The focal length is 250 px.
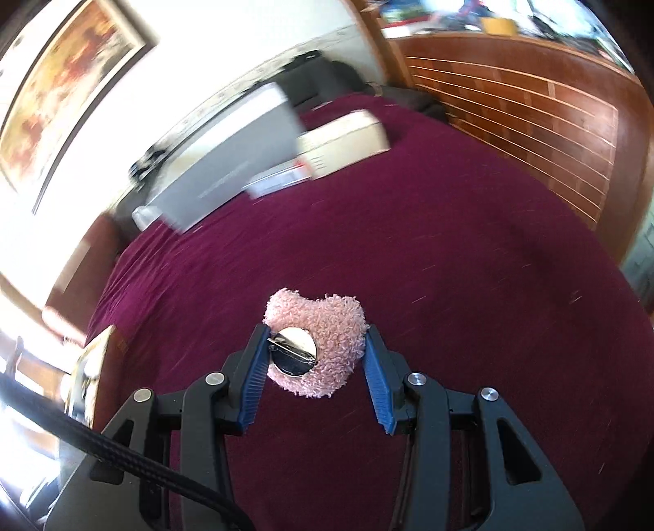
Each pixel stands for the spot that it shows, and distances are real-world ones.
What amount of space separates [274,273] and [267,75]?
1549mm

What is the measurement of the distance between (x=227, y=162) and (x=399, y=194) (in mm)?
262

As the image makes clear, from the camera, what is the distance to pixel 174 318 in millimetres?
287

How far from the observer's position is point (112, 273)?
2.008ft

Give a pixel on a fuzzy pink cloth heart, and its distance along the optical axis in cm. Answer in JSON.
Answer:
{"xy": [321, 345], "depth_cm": 10.7}

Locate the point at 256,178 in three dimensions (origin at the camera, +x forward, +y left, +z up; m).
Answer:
(0.340, 0.082, 0.130)

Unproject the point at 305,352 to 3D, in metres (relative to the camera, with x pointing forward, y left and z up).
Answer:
(0.107, 0.004, -0.037)

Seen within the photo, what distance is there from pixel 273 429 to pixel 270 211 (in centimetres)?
25.6

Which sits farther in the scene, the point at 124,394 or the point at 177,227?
the point at 177,227

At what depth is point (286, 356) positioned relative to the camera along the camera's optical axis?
0.357 ft

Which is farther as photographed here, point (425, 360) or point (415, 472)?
point (425, 360)

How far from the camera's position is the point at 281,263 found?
248mm

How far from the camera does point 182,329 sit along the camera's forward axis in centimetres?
26.4

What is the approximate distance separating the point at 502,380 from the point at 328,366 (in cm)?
10.0

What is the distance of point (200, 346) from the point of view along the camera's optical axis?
23.1 cm

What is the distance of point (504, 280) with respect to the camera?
0.432 ft

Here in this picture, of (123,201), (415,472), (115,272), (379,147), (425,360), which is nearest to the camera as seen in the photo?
(415,472)

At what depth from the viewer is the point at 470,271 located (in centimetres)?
14.9
